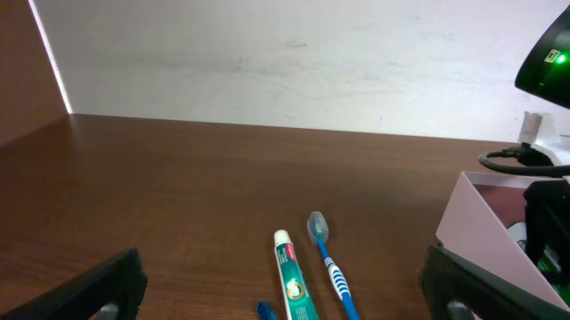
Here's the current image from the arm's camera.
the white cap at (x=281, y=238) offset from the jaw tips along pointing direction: 171 millimetres
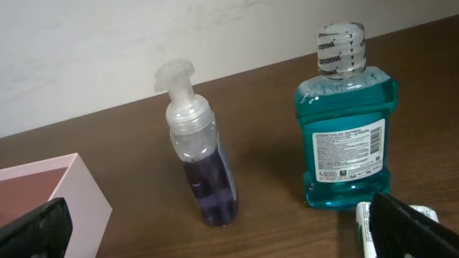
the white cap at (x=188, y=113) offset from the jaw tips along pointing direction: 148 millimetres
